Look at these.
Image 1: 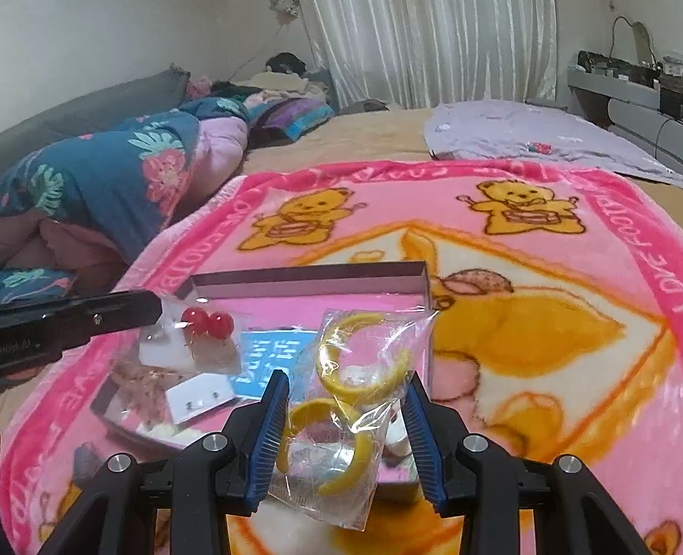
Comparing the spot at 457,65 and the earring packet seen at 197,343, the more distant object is the spot at 457,65.
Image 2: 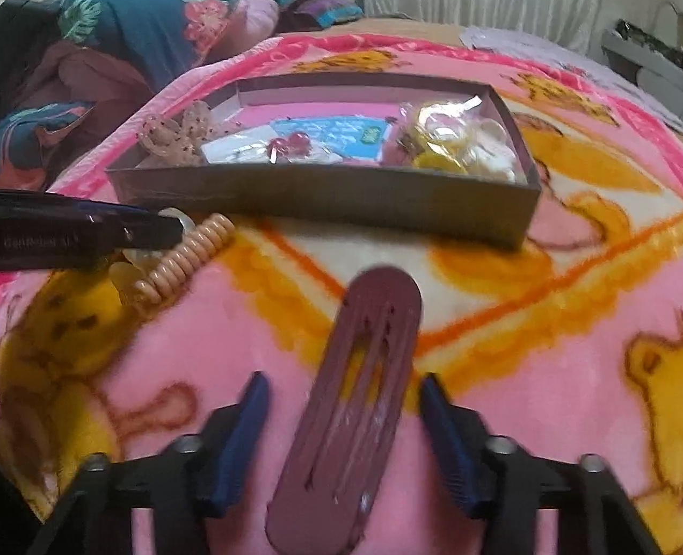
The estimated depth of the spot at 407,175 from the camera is 15.4 centimeters.
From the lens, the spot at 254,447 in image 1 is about 7.5 centimeters away.
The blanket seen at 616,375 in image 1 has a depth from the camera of 20.1 centimeters.
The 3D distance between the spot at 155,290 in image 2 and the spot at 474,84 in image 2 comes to 34.8 centimeters.
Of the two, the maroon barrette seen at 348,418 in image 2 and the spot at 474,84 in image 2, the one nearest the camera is the maroon barrette seen at 348,418 in image 2.
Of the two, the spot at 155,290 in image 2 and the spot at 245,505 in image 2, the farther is the spot at 155,290 in image 2.
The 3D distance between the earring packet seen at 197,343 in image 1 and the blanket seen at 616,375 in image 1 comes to 32.6 centimeters.
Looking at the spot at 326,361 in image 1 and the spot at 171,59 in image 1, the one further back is the spot at 171,59 in image 1.
